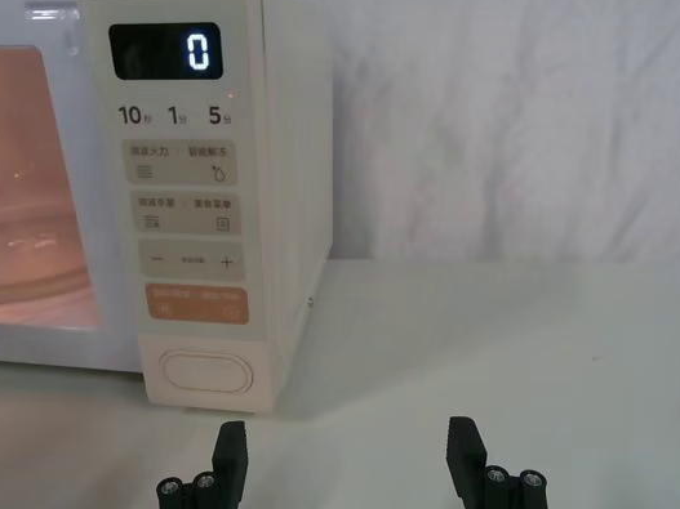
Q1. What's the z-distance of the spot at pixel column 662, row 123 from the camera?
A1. approx. 22.0in

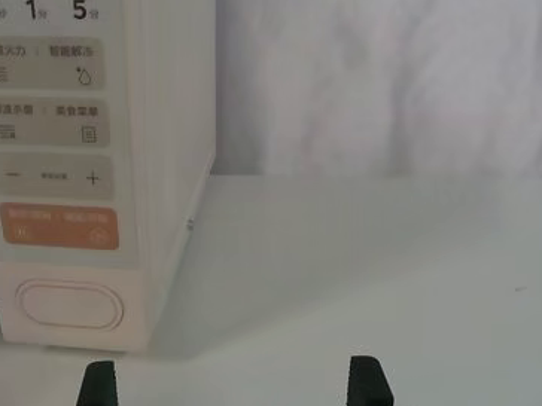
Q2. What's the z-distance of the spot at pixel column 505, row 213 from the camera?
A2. approx. 20.0in

